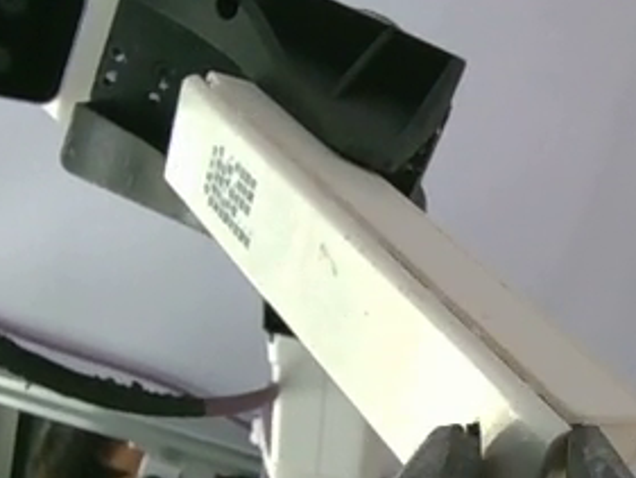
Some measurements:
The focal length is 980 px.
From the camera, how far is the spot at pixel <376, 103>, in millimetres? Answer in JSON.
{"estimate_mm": 260}
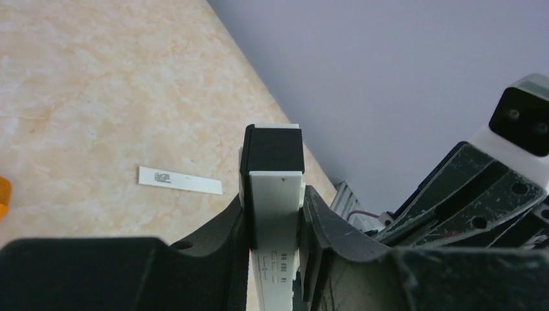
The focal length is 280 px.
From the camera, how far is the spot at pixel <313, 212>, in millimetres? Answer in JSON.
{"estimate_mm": 113}
